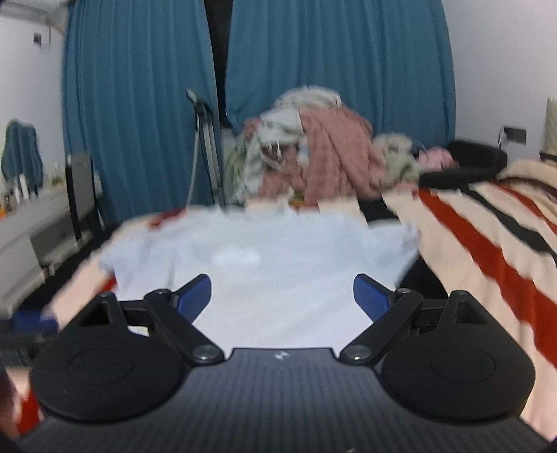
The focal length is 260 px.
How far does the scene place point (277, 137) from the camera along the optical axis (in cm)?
122.5

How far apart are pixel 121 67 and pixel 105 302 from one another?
6.742ft

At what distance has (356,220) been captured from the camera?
24.19 inches

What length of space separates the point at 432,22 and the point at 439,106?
28.22 inches

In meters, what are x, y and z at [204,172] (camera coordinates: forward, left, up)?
(1.562, 0.496, 0.274)

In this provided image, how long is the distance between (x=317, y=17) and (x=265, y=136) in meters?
0.99

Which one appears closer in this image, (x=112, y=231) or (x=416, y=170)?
(x=112, y=231)

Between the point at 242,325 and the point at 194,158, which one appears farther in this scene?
the point at 194,158

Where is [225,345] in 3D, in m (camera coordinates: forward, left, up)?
(0.300, 0.075, -0.168)

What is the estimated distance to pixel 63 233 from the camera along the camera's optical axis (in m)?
1.24

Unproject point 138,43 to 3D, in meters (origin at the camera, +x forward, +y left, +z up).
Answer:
(1.330, 1.044, 1.247)

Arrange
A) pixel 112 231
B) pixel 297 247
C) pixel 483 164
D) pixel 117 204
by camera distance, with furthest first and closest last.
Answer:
1. pixel 117 204
2. pixel 483 164
3. pixel 112 231
4. pixel 297 247

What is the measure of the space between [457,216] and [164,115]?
1.75 meters

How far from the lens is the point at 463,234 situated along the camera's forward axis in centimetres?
48.3

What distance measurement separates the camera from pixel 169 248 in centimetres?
57.7

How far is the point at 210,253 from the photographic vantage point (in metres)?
0.54

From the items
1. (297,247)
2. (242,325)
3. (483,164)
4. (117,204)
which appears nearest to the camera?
(242,325)

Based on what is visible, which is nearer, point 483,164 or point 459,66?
point 483,164

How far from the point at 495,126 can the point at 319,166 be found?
4.070 ft

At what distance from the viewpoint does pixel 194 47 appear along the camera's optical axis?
139.7cm

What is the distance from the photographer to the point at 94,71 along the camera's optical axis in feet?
4.44

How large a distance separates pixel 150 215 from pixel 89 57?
4.697 ft

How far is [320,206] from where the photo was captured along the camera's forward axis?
0.72 meters
